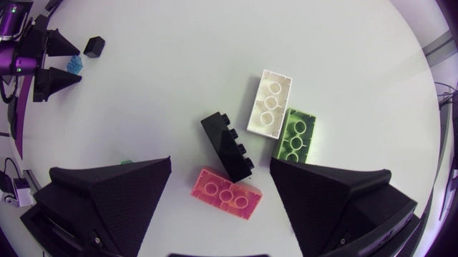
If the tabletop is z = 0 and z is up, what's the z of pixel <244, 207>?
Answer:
Its height is 20 mm.
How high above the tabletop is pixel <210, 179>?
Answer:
It's 18 mm up.
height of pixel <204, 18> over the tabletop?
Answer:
It's 0 mm up.
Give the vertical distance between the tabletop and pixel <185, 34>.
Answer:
It's 0 mm up.
